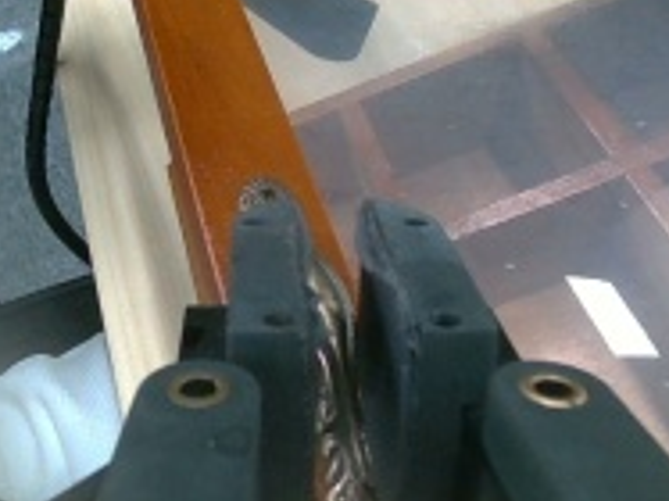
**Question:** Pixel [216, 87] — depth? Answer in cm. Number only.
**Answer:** 16.9

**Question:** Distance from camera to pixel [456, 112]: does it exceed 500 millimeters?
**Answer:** no

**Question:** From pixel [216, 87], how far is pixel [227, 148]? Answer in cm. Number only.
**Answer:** 1.8

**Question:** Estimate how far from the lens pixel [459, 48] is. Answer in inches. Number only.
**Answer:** 8.3

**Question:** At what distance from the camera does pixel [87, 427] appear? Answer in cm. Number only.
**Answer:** 35.5

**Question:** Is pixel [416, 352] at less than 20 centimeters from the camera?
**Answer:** yes

